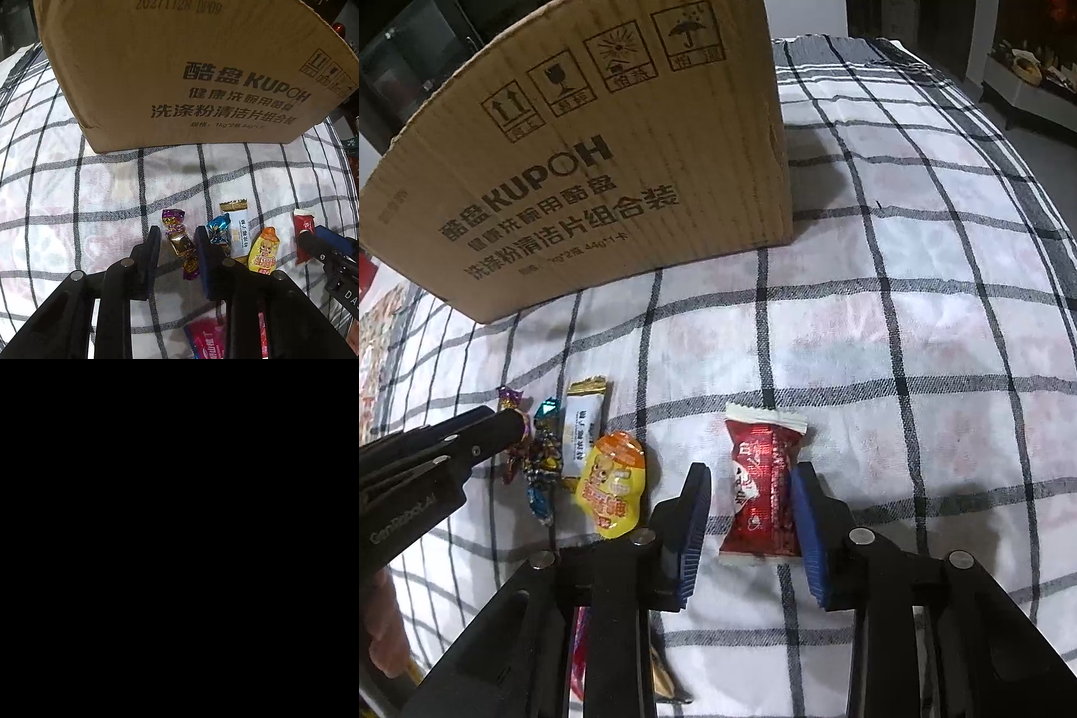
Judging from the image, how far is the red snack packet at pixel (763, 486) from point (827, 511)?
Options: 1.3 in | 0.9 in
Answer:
1.3 in
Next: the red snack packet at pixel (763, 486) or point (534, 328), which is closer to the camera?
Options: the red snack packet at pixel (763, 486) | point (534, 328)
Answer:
the red snack packet at pixel (763, 486)
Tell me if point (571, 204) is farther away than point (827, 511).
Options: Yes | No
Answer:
Yes
